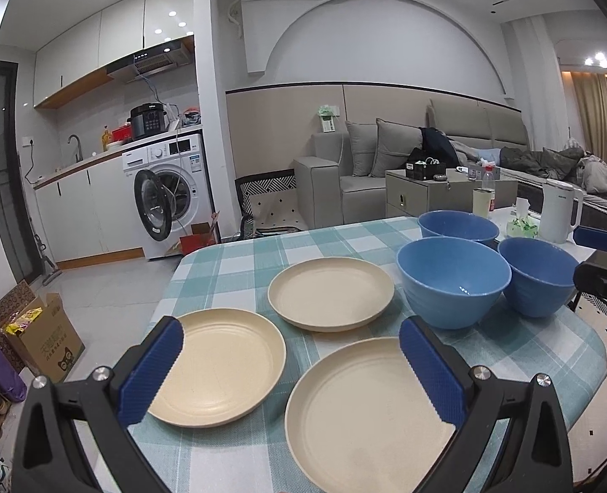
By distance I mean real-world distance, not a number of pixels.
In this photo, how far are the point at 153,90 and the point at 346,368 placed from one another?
2554 mm

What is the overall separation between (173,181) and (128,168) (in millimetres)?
365

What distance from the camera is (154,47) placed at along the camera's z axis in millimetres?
1307

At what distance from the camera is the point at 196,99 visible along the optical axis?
185.9 centimetres

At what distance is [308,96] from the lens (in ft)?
6.535

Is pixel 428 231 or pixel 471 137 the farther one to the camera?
pixel 471 137

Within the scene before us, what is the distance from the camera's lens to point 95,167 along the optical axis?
1446 millimetres

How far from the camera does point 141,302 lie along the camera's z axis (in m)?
1.218

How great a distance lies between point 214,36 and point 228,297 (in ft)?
6.058

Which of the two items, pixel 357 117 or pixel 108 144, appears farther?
pixel 357 117

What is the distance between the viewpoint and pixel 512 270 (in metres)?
0.264

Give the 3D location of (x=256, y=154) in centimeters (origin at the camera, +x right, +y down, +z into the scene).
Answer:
(-40.3, -80.4, 212.7)

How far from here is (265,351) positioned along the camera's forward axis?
30.1cm

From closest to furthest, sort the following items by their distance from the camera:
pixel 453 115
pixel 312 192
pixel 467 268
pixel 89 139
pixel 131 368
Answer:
pixel 131 368, pixel 467 268, pixel 312 192, pixel 89 139, pixel 453 115

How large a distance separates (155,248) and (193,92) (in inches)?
54.63

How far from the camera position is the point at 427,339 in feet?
0.293

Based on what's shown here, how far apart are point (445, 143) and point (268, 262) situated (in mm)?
1784

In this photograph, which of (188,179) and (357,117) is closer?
(188,179)

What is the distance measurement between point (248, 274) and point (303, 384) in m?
0.311

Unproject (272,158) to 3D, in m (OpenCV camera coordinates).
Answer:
(-0.265, -0.774, 2.159)

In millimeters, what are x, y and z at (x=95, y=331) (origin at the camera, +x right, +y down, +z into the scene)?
(-1067, 453, 962)

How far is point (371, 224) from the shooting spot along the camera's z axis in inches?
28.10

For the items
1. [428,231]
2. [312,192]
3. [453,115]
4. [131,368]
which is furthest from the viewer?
[453,115]
